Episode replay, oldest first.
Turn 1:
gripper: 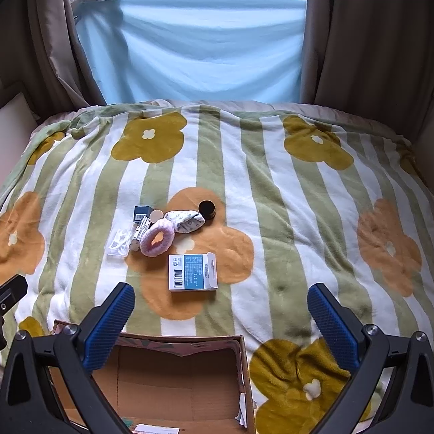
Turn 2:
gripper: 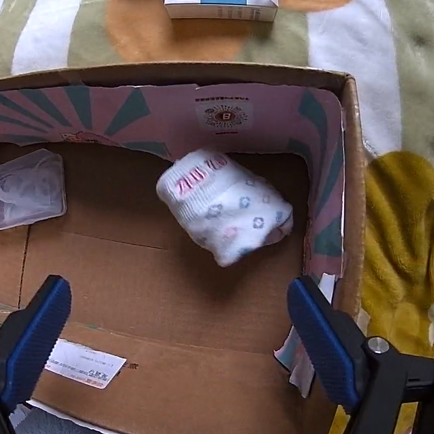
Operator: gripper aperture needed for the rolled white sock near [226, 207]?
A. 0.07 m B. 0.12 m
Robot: A. 0.07 m
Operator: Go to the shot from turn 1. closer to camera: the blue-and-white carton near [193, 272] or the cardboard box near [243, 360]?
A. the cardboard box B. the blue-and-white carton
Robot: A. the cardboard box
